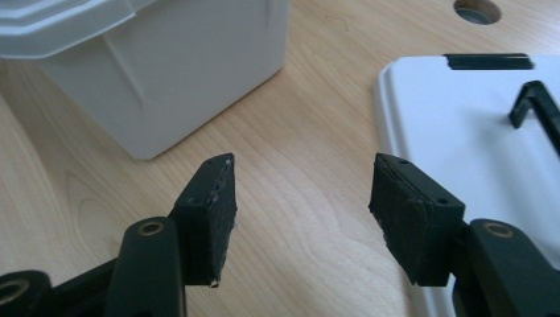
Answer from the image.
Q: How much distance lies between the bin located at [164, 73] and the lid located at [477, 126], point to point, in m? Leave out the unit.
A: 0.216
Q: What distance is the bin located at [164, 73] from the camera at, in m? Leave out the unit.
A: 0.168
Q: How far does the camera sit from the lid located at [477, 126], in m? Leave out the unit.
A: 0.206
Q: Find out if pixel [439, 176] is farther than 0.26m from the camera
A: no
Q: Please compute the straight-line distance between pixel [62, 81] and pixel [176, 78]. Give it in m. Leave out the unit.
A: 0.060
